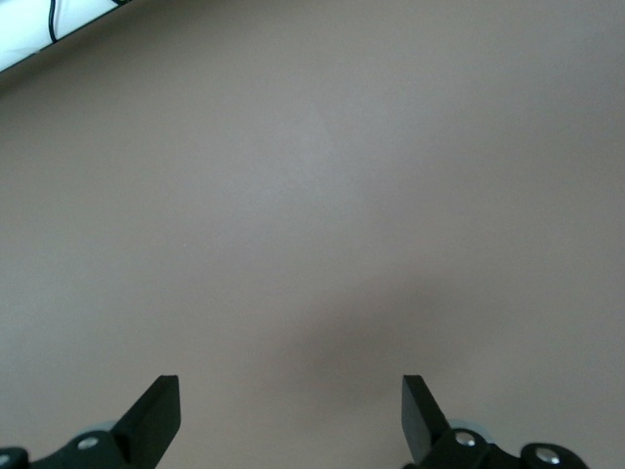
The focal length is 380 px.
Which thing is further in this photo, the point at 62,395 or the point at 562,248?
the point at 62,395

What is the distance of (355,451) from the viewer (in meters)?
0.573

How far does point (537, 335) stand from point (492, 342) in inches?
2.55

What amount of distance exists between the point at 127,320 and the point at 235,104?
0.368m

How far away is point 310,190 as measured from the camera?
0.553 m

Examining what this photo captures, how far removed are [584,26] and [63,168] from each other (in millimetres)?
776

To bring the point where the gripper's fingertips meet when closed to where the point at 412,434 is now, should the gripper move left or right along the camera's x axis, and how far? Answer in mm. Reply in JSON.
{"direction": "right", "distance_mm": 44}

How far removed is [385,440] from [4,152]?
0.727 m

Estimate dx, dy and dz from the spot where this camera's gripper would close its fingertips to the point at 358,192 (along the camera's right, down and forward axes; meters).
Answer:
(0.073, -0.128, 0.384)

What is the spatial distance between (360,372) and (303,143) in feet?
1.148

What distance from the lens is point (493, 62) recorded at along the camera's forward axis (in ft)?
1.726

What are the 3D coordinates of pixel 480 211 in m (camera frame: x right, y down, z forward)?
(0.237, -0.039, 0.540)

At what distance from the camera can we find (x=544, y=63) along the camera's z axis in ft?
1.714

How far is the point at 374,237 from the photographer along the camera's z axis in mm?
552

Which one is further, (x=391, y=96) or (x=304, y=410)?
(x=304, y=410)

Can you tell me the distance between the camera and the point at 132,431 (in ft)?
0.373

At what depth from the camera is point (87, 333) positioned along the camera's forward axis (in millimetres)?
586

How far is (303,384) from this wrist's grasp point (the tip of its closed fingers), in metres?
0.437

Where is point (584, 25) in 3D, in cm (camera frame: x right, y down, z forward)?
(36.9, -29.2, 51.6)

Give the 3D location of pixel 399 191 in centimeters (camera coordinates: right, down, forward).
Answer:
(12.1, -6.9, 54.5)

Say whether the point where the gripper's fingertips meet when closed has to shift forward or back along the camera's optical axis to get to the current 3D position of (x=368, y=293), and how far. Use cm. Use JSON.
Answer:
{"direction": "forward", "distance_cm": 39.3}

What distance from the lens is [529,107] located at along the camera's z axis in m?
0.527

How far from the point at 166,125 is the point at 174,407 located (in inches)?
19.72

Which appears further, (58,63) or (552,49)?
(58,63)

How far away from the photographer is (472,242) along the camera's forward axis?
0.544m
